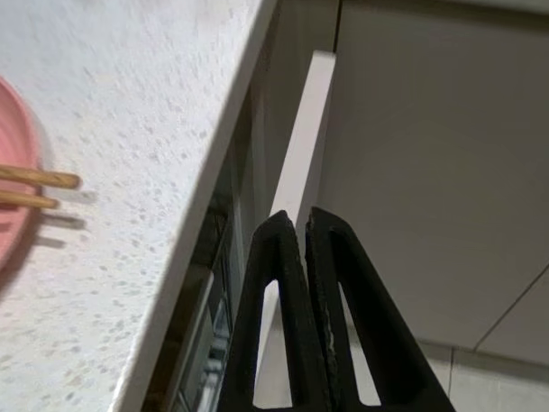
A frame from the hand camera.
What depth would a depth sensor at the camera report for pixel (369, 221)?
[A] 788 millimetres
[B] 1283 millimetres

A

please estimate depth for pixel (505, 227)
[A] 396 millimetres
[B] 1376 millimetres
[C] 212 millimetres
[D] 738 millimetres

D

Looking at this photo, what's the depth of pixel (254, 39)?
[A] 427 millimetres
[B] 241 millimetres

A

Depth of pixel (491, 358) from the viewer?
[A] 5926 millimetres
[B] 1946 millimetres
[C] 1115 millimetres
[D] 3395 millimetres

C

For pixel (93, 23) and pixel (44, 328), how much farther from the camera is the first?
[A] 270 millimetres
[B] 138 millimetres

B

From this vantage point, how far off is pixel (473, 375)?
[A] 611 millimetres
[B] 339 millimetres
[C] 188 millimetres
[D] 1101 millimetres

D

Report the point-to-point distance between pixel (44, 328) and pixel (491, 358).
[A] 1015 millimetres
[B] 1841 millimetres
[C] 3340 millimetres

A

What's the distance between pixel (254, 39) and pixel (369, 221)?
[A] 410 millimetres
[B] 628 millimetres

A

